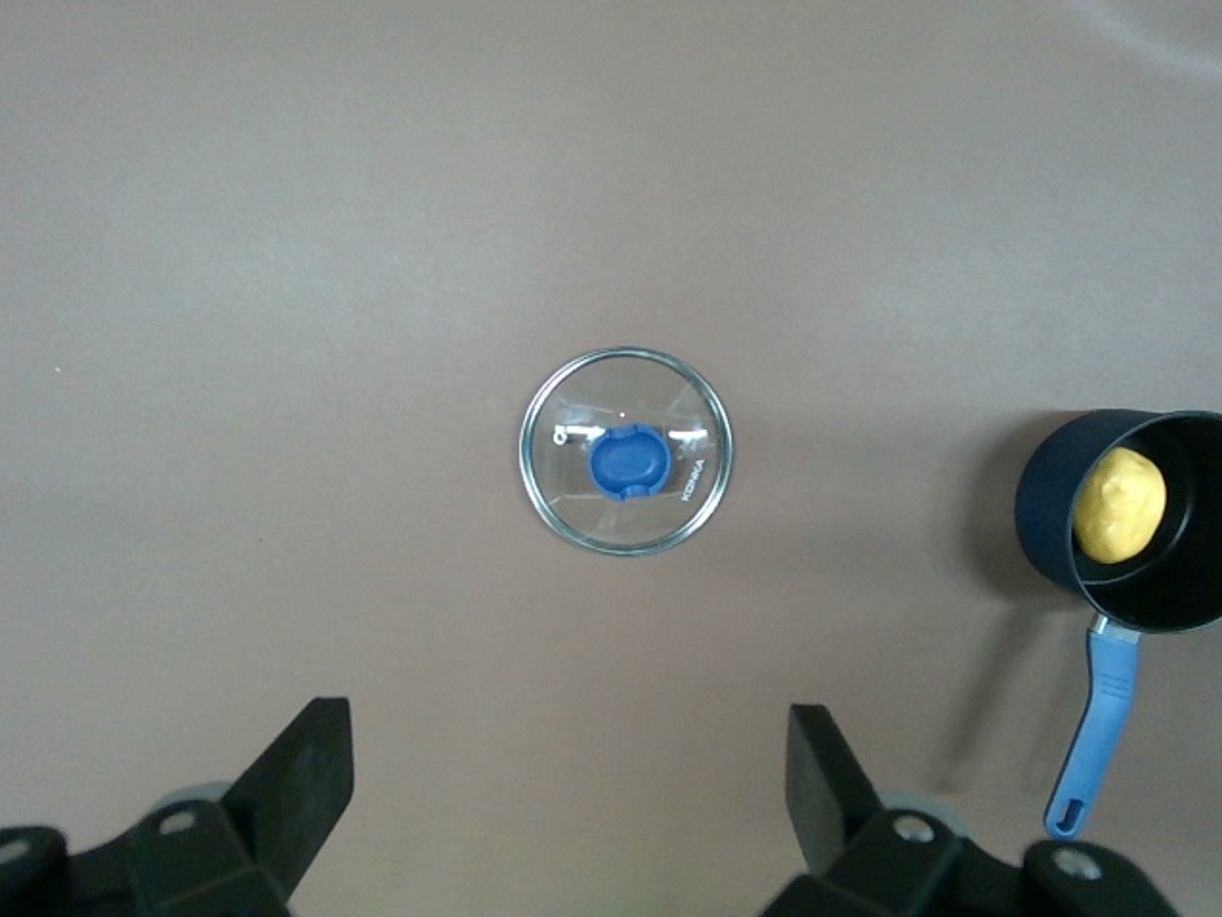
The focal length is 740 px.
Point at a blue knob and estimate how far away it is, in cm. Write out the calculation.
Pixel: (631, 457)
Edges: (588, 468), (671, 455)
Apparent span = √((671 − 588)² + (468 − 455)²) = 84 px
True span ≈ 6.4 cm
Depth = focal length × true span ÷ apparent span = 740 × 6.4 ÷ 84 = 56.4 cm
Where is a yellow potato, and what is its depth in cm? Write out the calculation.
Pixel: (1121, 505)
Edges: (1094, 559), (1145, 458)
Apparent span = √((1145 − 1094)² + (559 − 458)²) = 113 px
True span ≈ 8.6 cm
Depth = focal length × true span ÷ apparent span = 740 × 8.6 ÷ 113 = 56.3 cm
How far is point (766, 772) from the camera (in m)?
0.66
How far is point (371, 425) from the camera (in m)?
0.60
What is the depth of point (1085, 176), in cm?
58.7
